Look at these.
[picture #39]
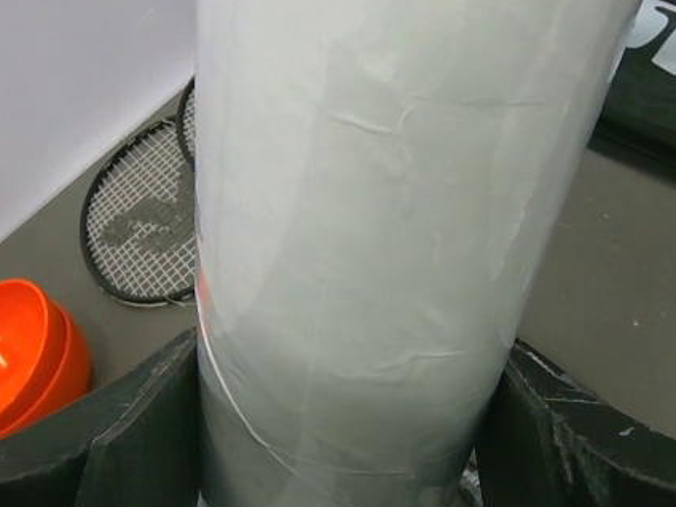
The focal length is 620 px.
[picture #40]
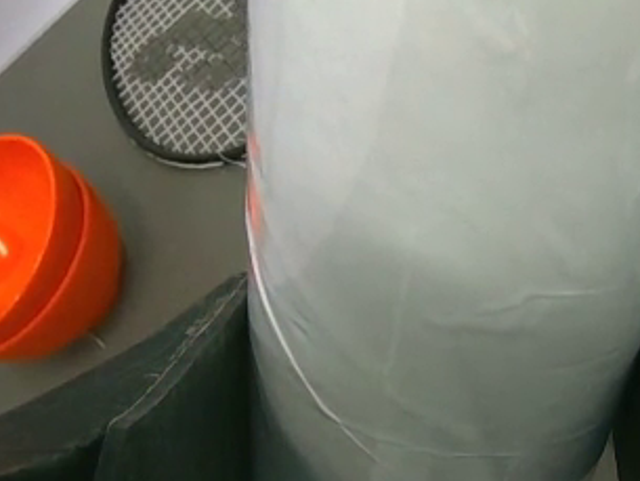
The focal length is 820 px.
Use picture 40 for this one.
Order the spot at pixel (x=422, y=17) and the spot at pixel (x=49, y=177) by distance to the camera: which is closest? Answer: spot at pixel (x=422, y=17)
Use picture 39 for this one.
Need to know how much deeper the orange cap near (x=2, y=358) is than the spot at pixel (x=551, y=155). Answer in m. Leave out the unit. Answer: 0.367
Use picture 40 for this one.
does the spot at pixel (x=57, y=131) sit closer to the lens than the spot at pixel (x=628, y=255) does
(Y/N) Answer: N
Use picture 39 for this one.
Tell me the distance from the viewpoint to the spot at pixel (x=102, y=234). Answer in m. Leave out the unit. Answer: 0.570
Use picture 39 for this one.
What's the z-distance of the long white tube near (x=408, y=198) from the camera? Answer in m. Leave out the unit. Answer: 0.076
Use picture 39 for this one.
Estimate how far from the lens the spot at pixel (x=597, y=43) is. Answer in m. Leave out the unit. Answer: 0.073
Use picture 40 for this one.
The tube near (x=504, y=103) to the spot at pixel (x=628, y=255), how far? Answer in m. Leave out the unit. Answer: 0.027
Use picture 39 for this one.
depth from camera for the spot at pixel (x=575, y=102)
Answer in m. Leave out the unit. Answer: 0.076
